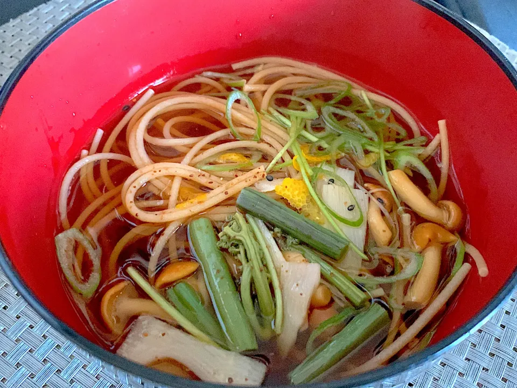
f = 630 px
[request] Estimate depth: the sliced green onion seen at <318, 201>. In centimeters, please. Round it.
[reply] 18 centimeters
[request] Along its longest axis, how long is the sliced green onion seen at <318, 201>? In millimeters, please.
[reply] 39 millimeters
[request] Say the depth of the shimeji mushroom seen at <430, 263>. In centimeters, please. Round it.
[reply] 17 centimeters
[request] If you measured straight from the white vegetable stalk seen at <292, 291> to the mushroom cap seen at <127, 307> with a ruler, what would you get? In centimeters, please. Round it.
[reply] 4 centimeters
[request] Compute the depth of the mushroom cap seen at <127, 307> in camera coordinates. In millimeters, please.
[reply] 171 millimeters
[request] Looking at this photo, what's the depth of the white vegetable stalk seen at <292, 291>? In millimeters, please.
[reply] 169 millimeters
